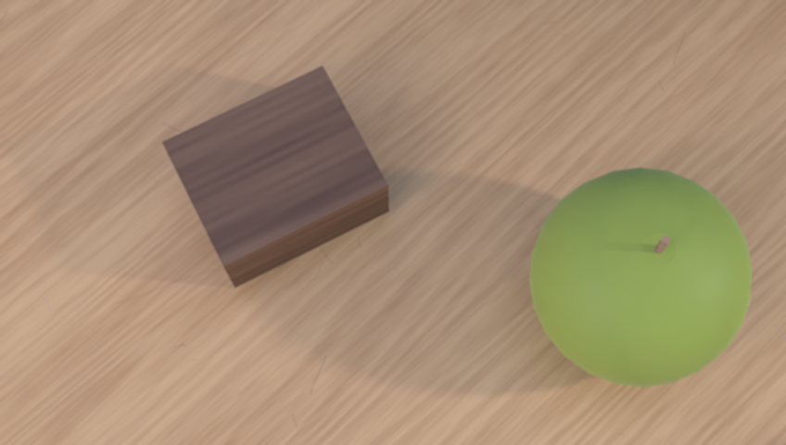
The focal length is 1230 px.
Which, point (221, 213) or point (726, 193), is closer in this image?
point (221, 213)

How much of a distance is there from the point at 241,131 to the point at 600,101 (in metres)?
0.128

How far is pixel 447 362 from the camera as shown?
0.407 m

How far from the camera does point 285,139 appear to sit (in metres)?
0.400

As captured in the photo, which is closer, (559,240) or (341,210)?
(559,240)

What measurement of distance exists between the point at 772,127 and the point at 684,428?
112 millimetres

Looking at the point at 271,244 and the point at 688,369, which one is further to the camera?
the point at 271,244

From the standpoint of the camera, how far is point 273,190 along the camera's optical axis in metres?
0.395

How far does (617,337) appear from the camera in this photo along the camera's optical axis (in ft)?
1.169

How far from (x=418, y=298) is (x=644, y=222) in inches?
3.54

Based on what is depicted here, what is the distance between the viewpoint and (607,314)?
13.97 inches

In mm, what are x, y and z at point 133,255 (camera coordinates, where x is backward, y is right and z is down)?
(-419, -89, 11)

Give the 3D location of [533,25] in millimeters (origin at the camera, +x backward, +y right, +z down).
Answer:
(-443, 51, -71)

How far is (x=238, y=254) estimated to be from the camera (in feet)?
1.277

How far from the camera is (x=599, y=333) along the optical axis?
1.174ft

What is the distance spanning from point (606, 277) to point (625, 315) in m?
0.012

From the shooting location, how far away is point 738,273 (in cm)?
36.0
